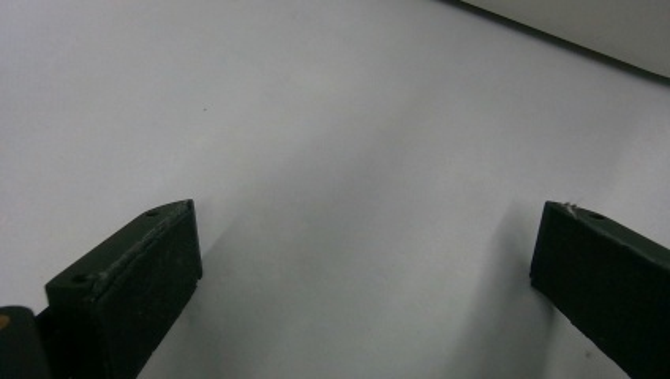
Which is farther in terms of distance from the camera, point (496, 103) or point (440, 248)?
point (496, 103)

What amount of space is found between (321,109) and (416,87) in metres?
0.038

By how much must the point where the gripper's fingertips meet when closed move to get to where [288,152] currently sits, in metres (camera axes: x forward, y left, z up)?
(0.006, 0.026, 0.021)

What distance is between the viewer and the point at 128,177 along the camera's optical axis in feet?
0.380

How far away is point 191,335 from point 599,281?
0.326 feet

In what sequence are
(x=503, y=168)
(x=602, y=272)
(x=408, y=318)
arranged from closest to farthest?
(x=602, y=272) → (x=408, y=318) → (x=503, y=168)

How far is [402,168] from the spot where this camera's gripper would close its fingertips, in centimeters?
2.0

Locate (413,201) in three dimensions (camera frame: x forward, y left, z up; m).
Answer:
(0.112, -0.025, -0.004)

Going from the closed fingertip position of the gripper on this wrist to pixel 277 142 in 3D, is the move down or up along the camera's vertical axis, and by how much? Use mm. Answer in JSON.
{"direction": "up", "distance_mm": 24}

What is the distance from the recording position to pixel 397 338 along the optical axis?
0.095 metres

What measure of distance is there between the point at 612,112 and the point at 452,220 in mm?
78

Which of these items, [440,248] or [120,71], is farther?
[120,71]

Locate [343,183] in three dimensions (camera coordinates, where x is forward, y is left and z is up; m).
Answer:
(0.115, -0.003, 0.002)

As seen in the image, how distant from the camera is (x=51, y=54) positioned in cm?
13.9

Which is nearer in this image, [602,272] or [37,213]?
[602,272]

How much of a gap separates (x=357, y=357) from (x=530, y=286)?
51 mm

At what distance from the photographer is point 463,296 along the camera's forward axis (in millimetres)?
100

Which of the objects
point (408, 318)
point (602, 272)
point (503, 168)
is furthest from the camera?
point (503, 168)

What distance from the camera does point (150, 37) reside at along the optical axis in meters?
0.142

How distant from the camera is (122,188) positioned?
114 millimetres

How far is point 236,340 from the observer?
94 mm

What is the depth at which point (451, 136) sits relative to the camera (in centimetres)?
12.3

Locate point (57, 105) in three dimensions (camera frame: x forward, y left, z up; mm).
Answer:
(128, 105, 32)

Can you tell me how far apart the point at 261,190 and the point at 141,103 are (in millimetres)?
60

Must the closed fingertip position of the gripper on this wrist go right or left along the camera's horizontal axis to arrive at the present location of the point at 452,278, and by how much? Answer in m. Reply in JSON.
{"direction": "right", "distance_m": 0.025}

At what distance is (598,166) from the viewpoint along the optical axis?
0.117m

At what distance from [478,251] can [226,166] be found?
0.086 meters
